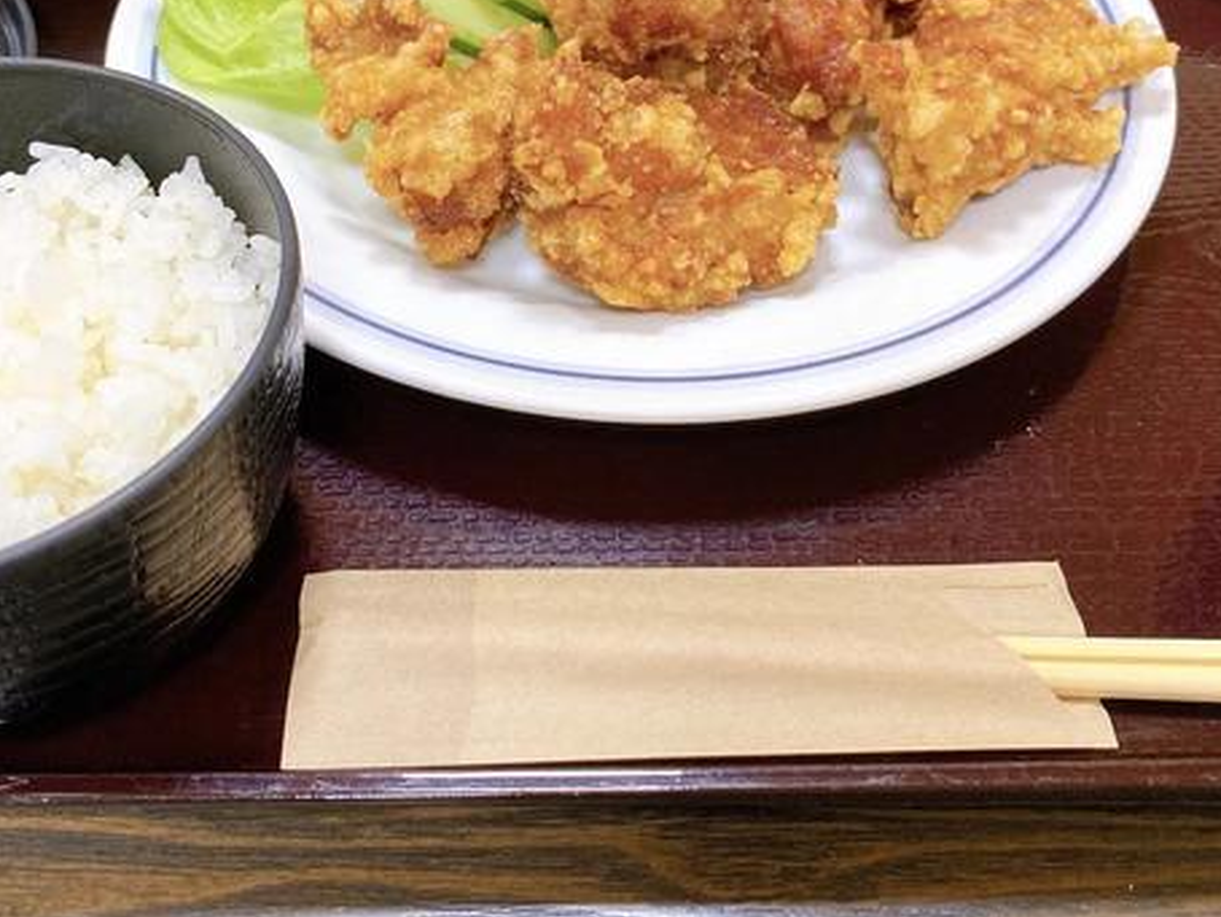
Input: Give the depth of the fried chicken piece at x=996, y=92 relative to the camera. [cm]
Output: 39.2 centimetres.
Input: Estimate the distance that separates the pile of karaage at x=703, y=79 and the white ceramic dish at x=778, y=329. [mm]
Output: Somewhere around 66 millimetres.
